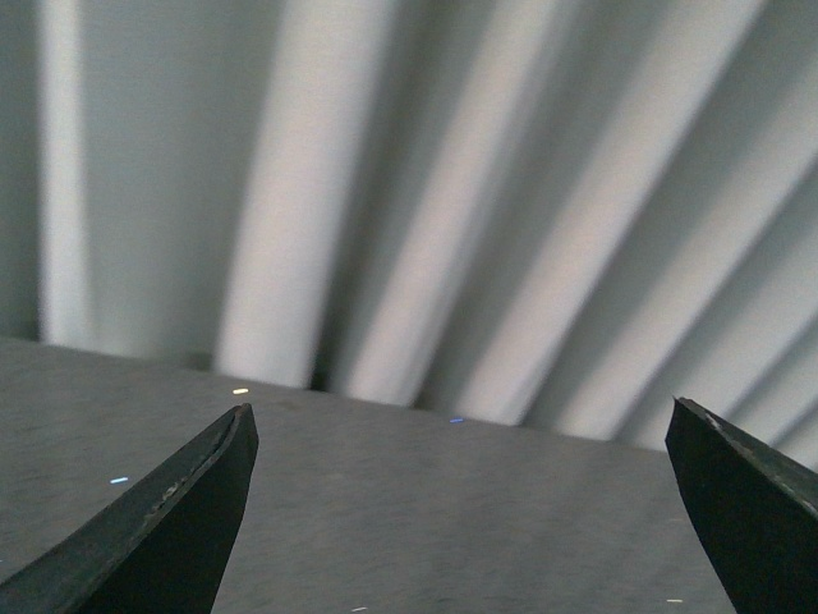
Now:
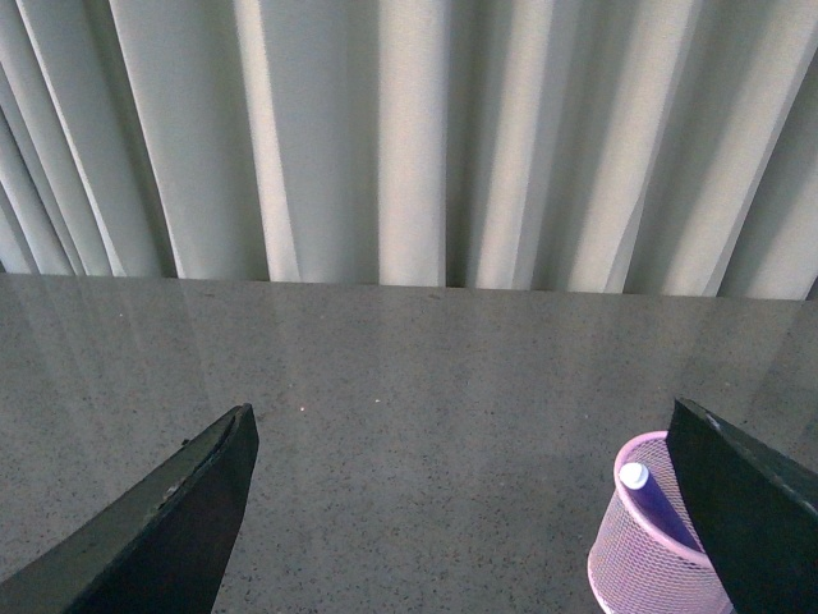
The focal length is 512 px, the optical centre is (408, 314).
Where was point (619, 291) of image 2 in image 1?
[513, 423]
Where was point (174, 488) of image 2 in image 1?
on the gripper
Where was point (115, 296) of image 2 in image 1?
out of view
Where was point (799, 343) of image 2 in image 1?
hidden
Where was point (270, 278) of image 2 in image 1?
[44, 338]
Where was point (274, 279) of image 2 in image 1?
[50, 341]
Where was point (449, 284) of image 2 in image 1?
[310, 386]
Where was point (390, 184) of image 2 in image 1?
[253, 247]
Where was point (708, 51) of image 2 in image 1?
[663, 180]
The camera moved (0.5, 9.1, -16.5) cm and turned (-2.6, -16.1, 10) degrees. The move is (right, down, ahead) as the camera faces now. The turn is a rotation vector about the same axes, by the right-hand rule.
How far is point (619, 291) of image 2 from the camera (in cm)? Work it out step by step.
In image 1: (513, 423)
Lens distortion: small
With the camera's turn undone = (513, 423) rotated by (2.6, 16.1, -10) degrees = (692, 374)
Shift in y = 374 − 291 = 83 px
Pixels from centre = 374 − 314 = 60 px
Depth = (focal length × move down − pixels from centre × move ahead) ÷ shift = (512 × 9.1 − 60 × (-16.5)) ÷ 83 = (4659.2 − (-990)) ÷ 83 = 5649.2 ÷ 83 = 68.1 cm
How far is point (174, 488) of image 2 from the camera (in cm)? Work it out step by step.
In image 1: it moves with the camera, so can't triangulate
Depth by eye ≈ 7.3 cm
